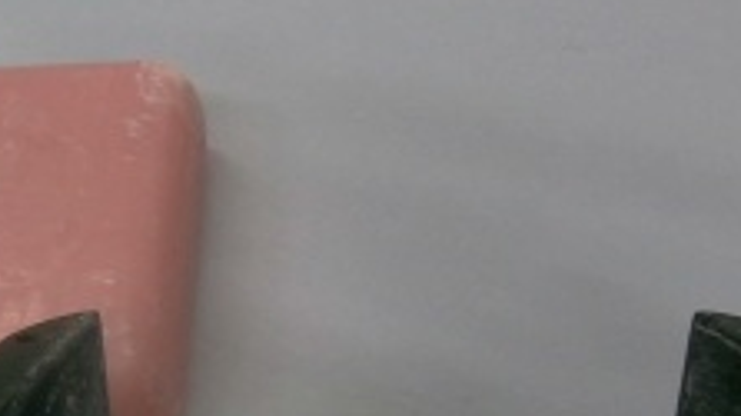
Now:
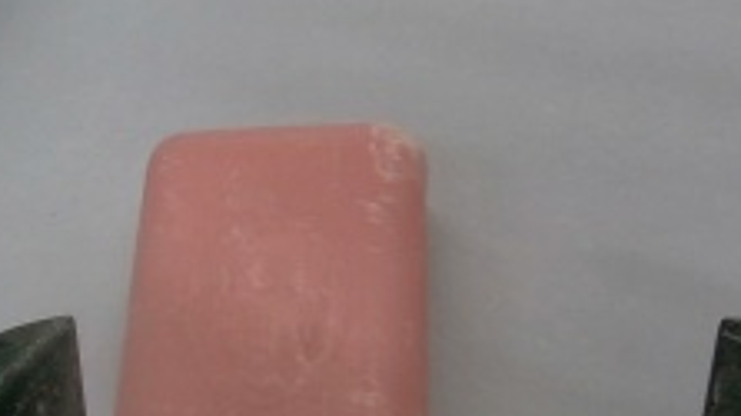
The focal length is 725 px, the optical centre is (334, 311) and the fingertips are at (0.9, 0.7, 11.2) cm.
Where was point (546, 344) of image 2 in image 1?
[314, 264]
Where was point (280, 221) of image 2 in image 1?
[49, 136]
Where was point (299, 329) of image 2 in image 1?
[54, 223]
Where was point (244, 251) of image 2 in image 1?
[13, 161]
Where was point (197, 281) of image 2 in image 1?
out of view
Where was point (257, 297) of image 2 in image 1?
[20, 199]
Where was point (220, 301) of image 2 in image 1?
out of view
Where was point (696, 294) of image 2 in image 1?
[456, 219]
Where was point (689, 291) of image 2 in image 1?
[449, 217]
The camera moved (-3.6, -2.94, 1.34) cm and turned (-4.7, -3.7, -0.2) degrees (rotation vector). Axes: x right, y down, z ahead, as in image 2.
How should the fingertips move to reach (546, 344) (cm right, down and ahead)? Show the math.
Same point in image 1: (314, 264)
Lens distortion: small
Without the rotation = (314, 264) rotated by (4.7, 3.7, 0.2) degrees = (361, 204)
Parallax in x = 361 − 546 = -185 px
Pixels from centre = 361 − 334 = 27 px
Depth = (focal length × move right − pixels from centre × move ahead) ÷ parallax = (725 × (-3.6) − 27 × 1.34) ÷ (-185) = (-2610 − 36.18) ÷ (-185) = -2646.18 ÷ (-185) = 14.3 cm
Right of the camera = (x − centre x) × depth ÷ focal length = (546 − 334) × 14.3 ÷ 725 = 4.2 cm
Down from the camera = (y − centre y) × depth ÷ focal length = (344 − 311) × 14.3 ÷ 725 = 0.7 cm
Offset = (right, down, depth) − fingertips = (4.2, 0.7, 14.3) − (0.9, 0.7, 11.2) = (3.3, 0.0, 3.1) cm
Would the fingertips close on that exact spot? no
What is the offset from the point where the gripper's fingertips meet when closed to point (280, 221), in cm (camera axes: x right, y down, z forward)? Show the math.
Same point in image 1: (49, 136)
Lens distortion: small
Without the rotation = (49, 136) rotated by (4.7, 3.7, 0.2) degrees = (97, 76)
Parallax in x = 97 − 280 = -183 px
Pixels from centre = 97 − 334 = -237 px
Depth = (focal length × move right − pixels from centre × move ahead) ÷ parallax = (725 × (-3.6) − (-237) × 1.34) ÷ (-183) = (-2610 − (-317.58)) ÷ (-183) = -2292.42 ÷ (-183) = 12.5 cm
Right of the camera = (x − centre x) × depth ÷ focal length = (280 − 334) × 12.5 ÷ 725 = -0.9 cm
Down from the camera = (y − centre y) × depth ÷ focal length = (221 − 311) × 12.5 ÷ 725 = -1.6 cm
Offset = (right, down, depth) − fingertips = (-0.9, -1.6, 12.5) − (0.9, 0.7, 11.2) = (-1.8, -2.3, 1.3) cm
Would the fingertips close on that exact spot? no
